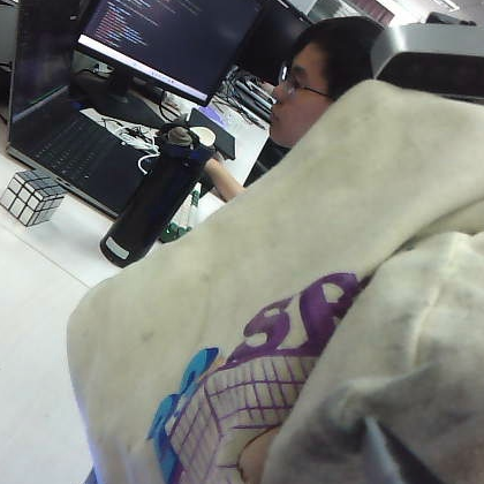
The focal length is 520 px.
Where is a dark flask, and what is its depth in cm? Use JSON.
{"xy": [156, 197], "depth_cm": 79.8}
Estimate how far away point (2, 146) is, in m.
0.927
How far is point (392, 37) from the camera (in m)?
0.228
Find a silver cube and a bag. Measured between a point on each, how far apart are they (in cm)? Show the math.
Silver cube: at (32, 197), depth ≈ 76.8 cm
Bag: at (349, 285), depth ≈ 13.9 cm
Gap across the image ≈ 29.9 cm
Depth gap = 76.8 − 13.9 = 62.9 cm
Total distance = √(gap across the image² + depth gap²) = √(29.9² + 62.9²) = 69.6 cm
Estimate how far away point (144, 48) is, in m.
1.390
